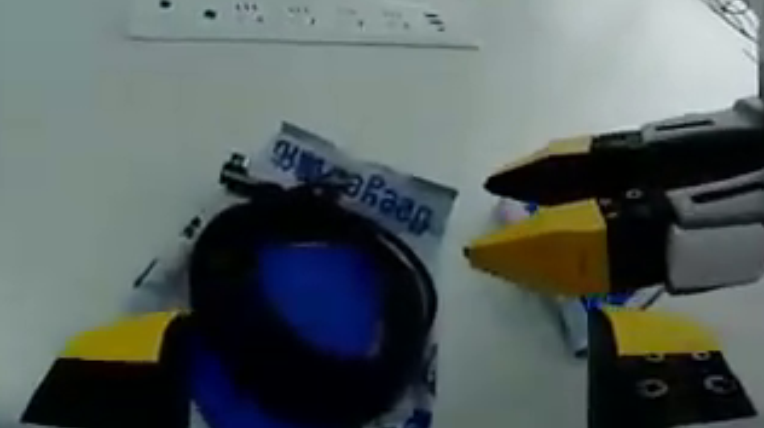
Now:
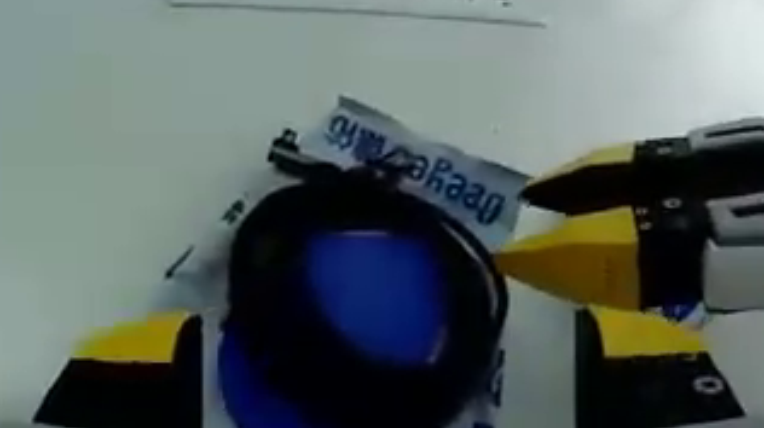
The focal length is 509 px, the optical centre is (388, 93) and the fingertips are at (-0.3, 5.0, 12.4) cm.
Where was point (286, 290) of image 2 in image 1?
[241, 295]
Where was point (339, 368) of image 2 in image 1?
[289, 361]
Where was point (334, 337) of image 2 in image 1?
[286, 335]
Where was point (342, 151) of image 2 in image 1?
[284, 172]
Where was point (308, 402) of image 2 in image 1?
[263, 391]
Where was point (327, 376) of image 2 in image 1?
[278, 367]
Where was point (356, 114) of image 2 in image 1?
[297, 139]
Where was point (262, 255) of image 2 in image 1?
[217, 265]
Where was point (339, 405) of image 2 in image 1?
[290, 393]
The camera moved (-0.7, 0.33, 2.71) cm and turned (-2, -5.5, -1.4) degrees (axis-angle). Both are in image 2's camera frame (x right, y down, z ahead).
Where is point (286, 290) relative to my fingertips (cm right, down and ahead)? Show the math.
In image 1: (241, 295)
Lens distortion: too large to triangulate
Depth ≈ 16.5 cm
Right of the camera ≈ -3.5 cm
Down from the camera ≈ 6.8 cm
Offset = (right, down, depth) - fingertips = (-3.5, 6.8, 16.5) - (-0.3, 5.0, 12.4) = (-3.2, 1.8, 4.1) cm
Between the fingers? no
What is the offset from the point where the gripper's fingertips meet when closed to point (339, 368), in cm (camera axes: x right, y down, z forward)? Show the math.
In image 1: (289, 361)
Lens distortion: too large to triangulate
Depth ≈ 15.0 cm
Right of the camera ≈ -1.6 cm
Down from the camera ≈ 9.1 cm
Offset = (right, down, depth) - fingertips = (-1.6, 9.1, 15.0) - (-0.3, 5.0, 12.4) = (-1.3, 4.1, 2.6) cm
Between the fingers? no
